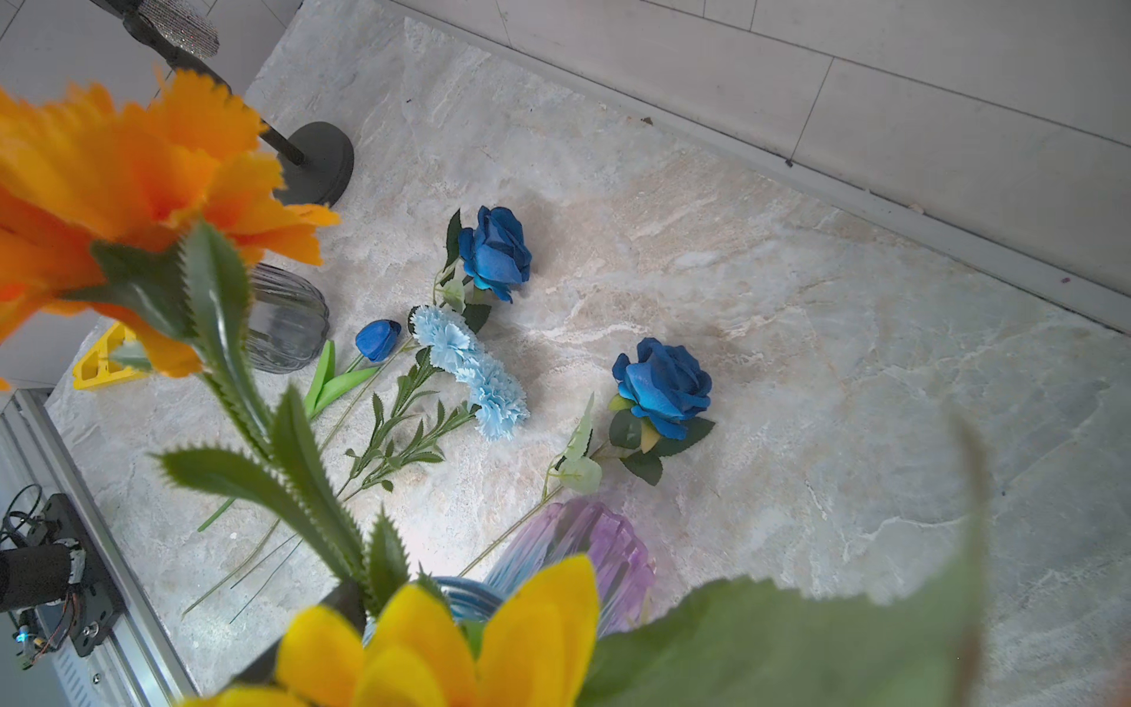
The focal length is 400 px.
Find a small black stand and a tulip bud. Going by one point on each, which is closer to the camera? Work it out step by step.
Small black stand: at (318, 161), depth ≈ 48.9 cm
Tulip bud: at (378, 340), depth ≈ 40.0 cm
Depths: 40.0 < 48.9
Closer: tulip bud
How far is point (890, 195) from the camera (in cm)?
30.6
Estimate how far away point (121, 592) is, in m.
0.465
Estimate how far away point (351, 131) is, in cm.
50.5
